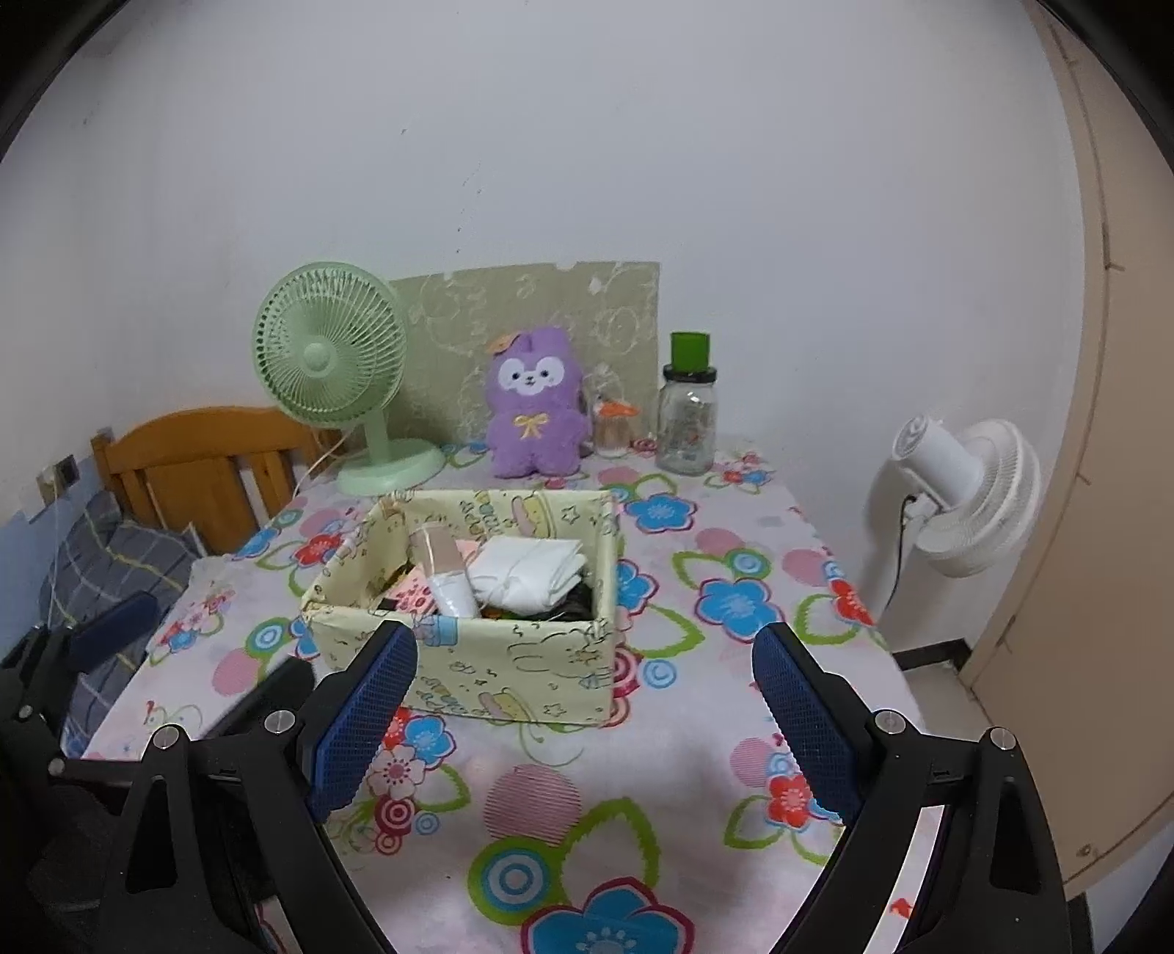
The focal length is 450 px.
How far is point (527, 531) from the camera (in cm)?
36.8
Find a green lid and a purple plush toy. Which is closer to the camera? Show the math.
Green lid: pixel (690, 346), depth: about 52.6 cm
Purple plush toy: pixel (532, 385), depth: about 59.0 cm
Compare the depths: 52.6 < 59.0
Answer: green lid
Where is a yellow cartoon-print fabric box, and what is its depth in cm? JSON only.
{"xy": [511, 671], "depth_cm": 24.5}
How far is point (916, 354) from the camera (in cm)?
62.0
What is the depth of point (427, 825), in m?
0.206
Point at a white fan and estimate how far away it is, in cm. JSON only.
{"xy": [963, 465], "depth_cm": 52.2}
